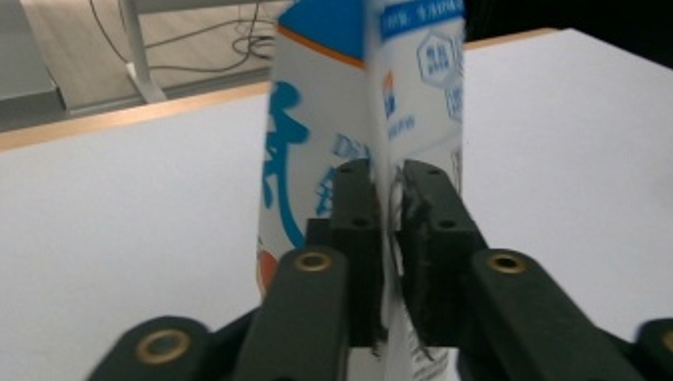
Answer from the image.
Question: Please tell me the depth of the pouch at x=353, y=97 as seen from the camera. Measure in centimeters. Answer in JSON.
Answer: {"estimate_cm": 10.8}

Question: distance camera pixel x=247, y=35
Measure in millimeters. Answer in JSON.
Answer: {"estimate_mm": 2104}

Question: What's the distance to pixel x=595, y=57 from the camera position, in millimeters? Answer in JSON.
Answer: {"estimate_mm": 504}

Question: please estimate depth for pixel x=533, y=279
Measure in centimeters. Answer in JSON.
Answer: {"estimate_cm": 7.0}

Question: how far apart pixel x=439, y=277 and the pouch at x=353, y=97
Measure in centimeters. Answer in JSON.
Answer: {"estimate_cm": 5.0}

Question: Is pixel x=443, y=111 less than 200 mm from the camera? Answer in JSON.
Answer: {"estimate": true}

